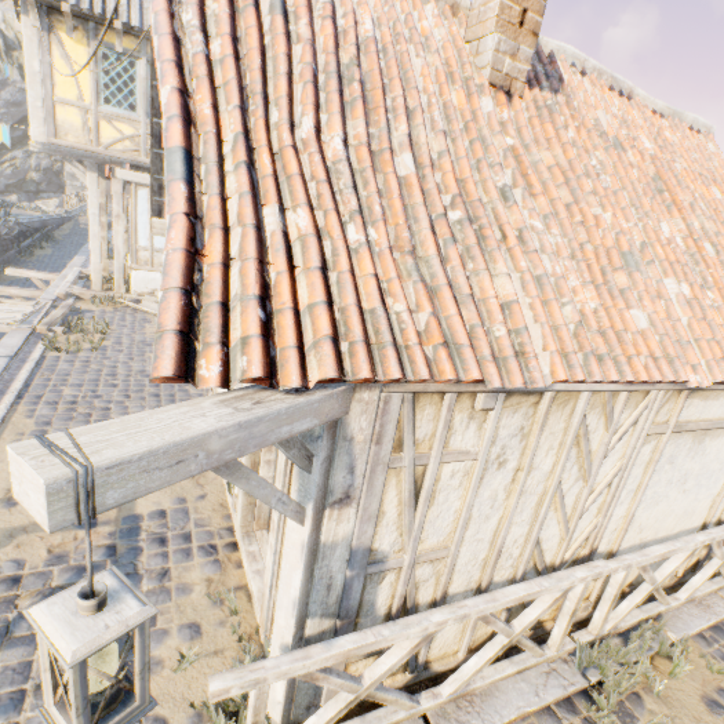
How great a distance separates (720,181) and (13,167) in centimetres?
5785

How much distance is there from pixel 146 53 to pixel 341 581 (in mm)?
14020

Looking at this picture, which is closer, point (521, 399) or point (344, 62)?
point (521, 399)

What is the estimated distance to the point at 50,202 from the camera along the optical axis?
4874cm

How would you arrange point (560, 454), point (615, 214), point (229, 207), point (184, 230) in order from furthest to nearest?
point (615, 214)
point (560, 454)
point (229, 207)
point (184, 230)

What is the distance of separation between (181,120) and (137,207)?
12708mm

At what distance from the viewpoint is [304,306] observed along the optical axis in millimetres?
2421

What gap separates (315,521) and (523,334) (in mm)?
1868

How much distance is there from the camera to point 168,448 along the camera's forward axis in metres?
1.61

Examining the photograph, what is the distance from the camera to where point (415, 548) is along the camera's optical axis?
314cm

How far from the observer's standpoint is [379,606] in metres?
3.26

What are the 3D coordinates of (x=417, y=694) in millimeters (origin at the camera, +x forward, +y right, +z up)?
(3486, 465, -2757)

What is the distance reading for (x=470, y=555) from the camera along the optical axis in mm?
3493

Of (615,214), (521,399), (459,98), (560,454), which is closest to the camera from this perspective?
(521,399)

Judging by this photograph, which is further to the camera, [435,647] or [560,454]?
[435,647]

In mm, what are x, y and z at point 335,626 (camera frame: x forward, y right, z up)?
(3128, -182, -1933)

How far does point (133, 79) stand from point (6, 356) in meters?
7.94

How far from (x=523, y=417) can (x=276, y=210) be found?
2.16 meters

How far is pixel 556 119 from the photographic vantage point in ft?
15.2

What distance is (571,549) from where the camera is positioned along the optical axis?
408cm

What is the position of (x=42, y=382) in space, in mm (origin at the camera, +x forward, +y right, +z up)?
(8188, -5642, -399)

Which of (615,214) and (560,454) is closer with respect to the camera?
(560,454)

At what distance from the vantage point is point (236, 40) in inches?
122
